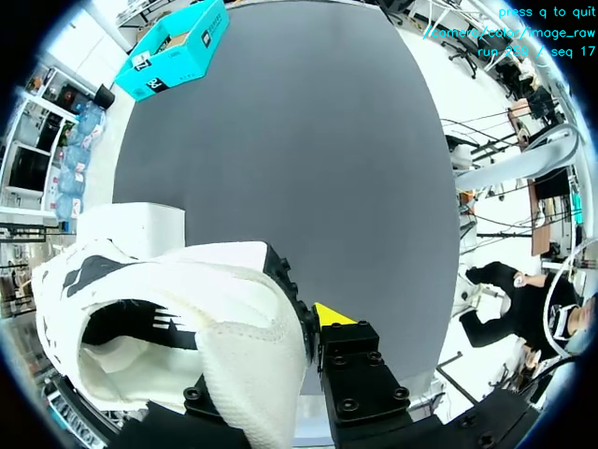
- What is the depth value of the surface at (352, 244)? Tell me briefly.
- About 39.4 cm.
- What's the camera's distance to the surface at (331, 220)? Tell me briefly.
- 39.5 cm, roughly.
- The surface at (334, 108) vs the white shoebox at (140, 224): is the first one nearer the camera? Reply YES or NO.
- NO.
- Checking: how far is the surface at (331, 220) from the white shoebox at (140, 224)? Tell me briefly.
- About 36.1 cm, straight-line.
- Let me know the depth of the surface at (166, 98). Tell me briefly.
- Approximately 40.5 cm.
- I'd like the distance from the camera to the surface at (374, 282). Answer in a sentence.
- I'd estimate 39.3 cm.
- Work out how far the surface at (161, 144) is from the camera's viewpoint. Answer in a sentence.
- It's roughly 40.0 cm from the lens.
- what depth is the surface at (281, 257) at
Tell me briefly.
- About 39.3 cm.
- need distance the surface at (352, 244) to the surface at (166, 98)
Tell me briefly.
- ~67.5 cm
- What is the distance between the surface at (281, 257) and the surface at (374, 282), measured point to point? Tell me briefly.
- Somewhere around 20.7 cm.
